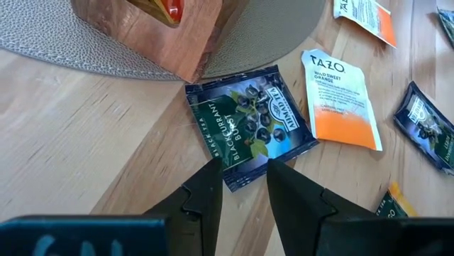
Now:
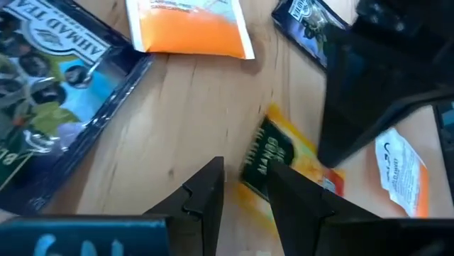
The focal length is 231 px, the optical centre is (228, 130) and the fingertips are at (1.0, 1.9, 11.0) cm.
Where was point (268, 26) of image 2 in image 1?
[389, 124]
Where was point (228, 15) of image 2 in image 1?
[365, 116]
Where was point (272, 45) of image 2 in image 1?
[392, 139]
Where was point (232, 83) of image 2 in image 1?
[363, 164]
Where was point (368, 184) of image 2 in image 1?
out of view
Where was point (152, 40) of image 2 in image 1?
[320, 130]
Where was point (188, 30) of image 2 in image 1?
[341, 126]
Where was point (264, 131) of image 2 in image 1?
[385, 202]
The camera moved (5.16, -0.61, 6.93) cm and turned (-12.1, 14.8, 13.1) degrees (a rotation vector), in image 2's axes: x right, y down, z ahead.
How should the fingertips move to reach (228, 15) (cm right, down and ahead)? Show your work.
Match in image 1: (365, 116)
Lens distortion: small
Without the rotation = (365, 116) rotated by (12.1, -14.8, -13.1) degrees = (287, 47)
Disparity in x = 287 − 228 = 59 px
Pixels from centre = 287 − 228 = 59 px
Depth = (focal length × move right − pixels from centre × move ahead) / disparity = (231 × 5.16 − 59 × 6.93) / 59 = (1191.96 − 408.87) / 59 = 783.09 / 59 = 13.3 cm
Right of the camera = (x − centre x) × depth / focal length = (228 − 228) × 13.3 / 231 = 0.0 cm
Down from the camera = (y − centre y) × depth / focal length = (15 − 130) × 13.3 / 231 = -6.6 cm
From the fingertips = (right, down, depth) − fingertips = (0.0, -6.6, 13.3) − (1.0, 1.9, 11.0) = (-1.0, -8.5, 2.3) cm
Would closing now pinch that exact spot? no
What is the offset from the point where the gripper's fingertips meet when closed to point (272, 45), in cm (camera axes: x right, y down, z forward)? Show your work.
Match in image 1: (392, 139)
Lens distortion: small
Without the rotation = (392, 139) rotated by (12.1, -14.8, -13.1) degrees = (311, 65)
Disparity in x = 311 − 272 = 39 px
Pixels from centre = 311 − 228 = 83 px
Depth = (focal length × move right − pixels from centre × move ahead) / disparity = (231 × 5.16 − 83 × 6.93) / 39 = (1191.96 − 575.19) / 39 = 616.77 / 39 = 15.8 cm
Right of the camera = (x − centre x) × depth / focal length = (272 − 228) × 15.8 / 231 = 3.0 cm
Down from the camera = (y − centre y) × depth / focal length = (45 − 130) × 15.8 / 231 = -5.8 cm
From the fingertips = (right, down, depth) − fingertips = (3.0, -5.8, 15.8) − (1.0, 1.9, 11.0) = (2.0, -7.7, 4.8) cm
Would closing now pinch that exact spot? no
